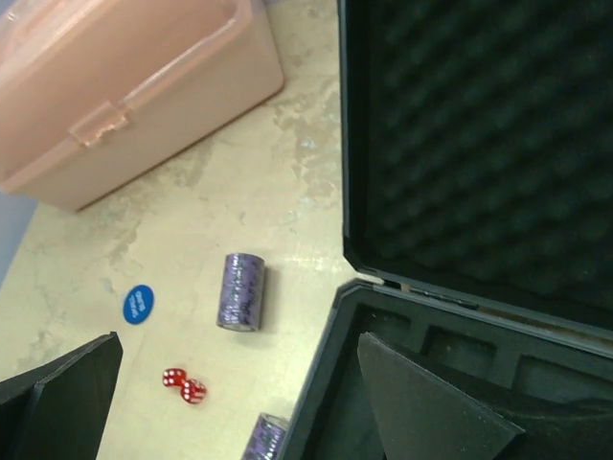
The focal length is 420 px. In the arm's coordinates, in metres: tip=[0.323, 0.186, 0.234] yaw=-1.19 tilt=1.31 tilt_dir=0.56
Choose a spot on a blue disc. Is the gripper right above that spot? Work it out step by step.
Blue disc: at (138, 304)
Where the gripper would land: (405, 405)
Gap right in the image ≈ -0.290 m
Gap up in the image ≈ 0.137 m
Image right, in the arm's axes = (cos(yaw), sin(yaw)) = (cos(-1.19), sin(-1.19)) = (0.372, -0.928)
Image up, in the arm's axes = (-sin(yaw), cos(yaw)) = (0.928, 0.372)
Move = gap right · image right + gap up · image up = -0.290 · (0.372, -0.928) + 0.137 · (0.928, 0.372) = (0.019, 0.320) m
Target = tip + move = (0.323, 0.186) + (0.019, 0.320) = (0.342, 0.506) m
Distance to move = √(0.019² + 0.320²) = 0.321 m
Lined up (within 0.02 m)? 0.321 ≥ 0.02, so no
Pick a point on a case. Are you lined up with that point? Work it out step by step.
Case: at (99, 81)
Where the gripper would land: (405, 405)
Gap right in the image ≈ -0.220 m
Gap up in the image ≈ 0.331 m
Image right, in the arm's axes = (cos(yaw), sin(yaw)) = (cos(-1.19), sin(-1.19)) = (0.372, -0.928)
Image up, in the arm's axes = (-sin(yaw), cos(yaw)) = (0.928, 0.372)
Move = gap right · image right + gap up · image up = -0.220 · (0.372, -0.928) + 0.331 · (0.928, 0.372) = (0.225, 0.327) m
Target = tip + move = (0.323, 0.186) + (0.225, 0.327) = (0.548, 0.513) m
Distance to move = √(0.225² + 0.327²) = 0.397 m
Lined up (within 0.02 m)? 0.397 ≥ 0.02, so no
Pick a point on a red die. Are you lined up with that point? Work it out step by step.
Red die: at (194, 390)
Where the gripper would land: (405, 405)
Gap right in the image ≈ -0.188 m
Gap up in the image ≈ 0.027 m
Image right, in the arm's axes = (cos(yaw), sin(yaw)) = (cos(-1.19), sin(-1.19)) = (0.372, -0.928)
Image up, in the arm's axes = (-sin(yaw), cos(yaw)) = (0.928, 0.372)
Move = gap right · image right + gap up · image up = -0.188 · (0.372, -0.928) + 0.027 · (0.928, 0.372) = (-0.045, 0.185) m
Target = tip + move = (0.323, 0.186) + (-0.045, 0.185) = (0.278, 0.371) m
Distance to move = √((-0.045)² + 0.185²) = 0.190 m
Lined up (within 0.02 m)? 0.190 ≥ 0.02, so no
